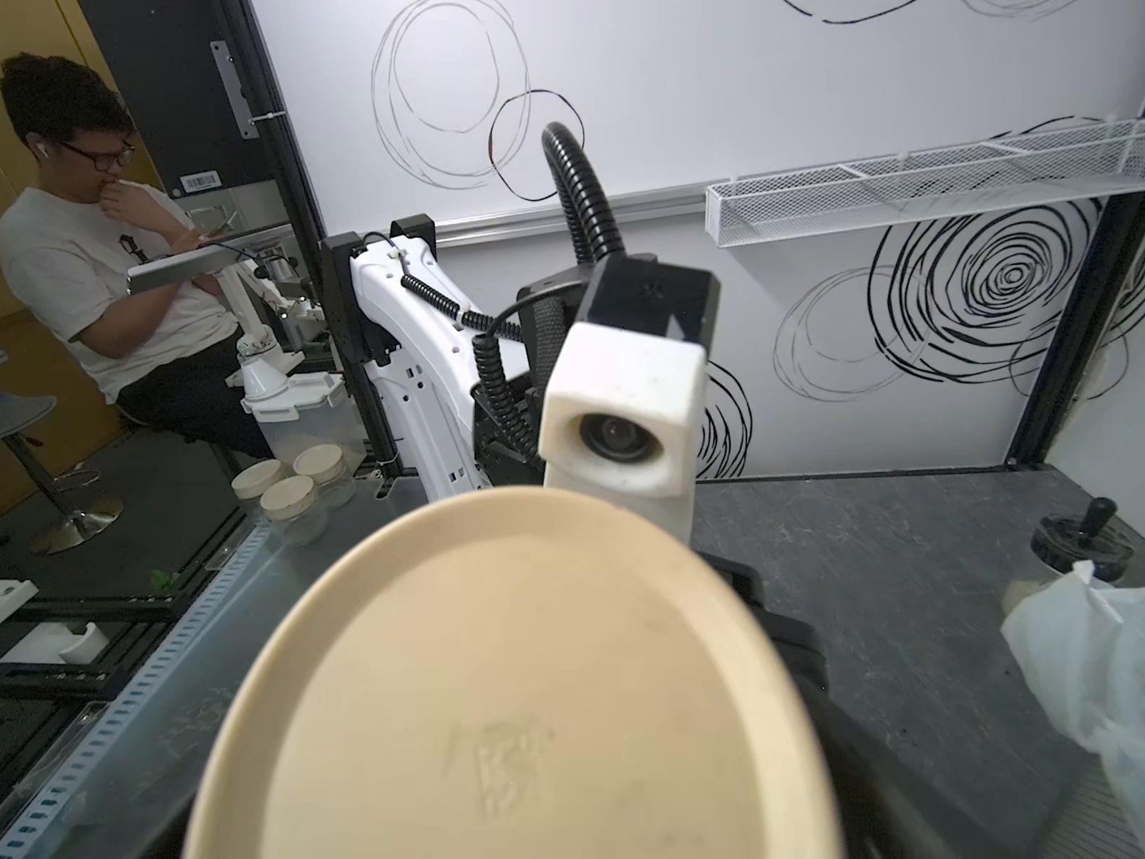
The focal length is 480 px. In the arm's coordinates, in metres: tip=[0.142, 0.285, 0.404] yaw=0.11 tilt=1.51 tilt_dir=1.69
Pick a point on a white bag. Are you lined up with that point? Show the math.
White bag: pixel (1094, 636)
Spot straight below the gripper: below the image
Error right in the image ≈ 0.238 m
Error up in the image ≈ 0.089 m
Image right, in the arm's axes = (cos(yaw), sin(yaw)) = (cos(0.11), sin(0.11)) = (0.994, 0.110)
Image up, in the arm's axes = (-sin(yaw), cos(yaw)) = (-0.110, 0.994)
Move = error right · image right + error up · image up = 0.238 · (0.994, 0.110) + 0.089 · (-0.110, 0.994) = (0.227, 0.115) m
Target = tip + move = (0.142, 0.285) + (0.227, 0.115) = (0.369, 0.400) m
Length of the move = √(0.227² + 0.115²) = 0.254 m
Lined up (within 0.02 m)? 0.254 ≥ 0.02, so no
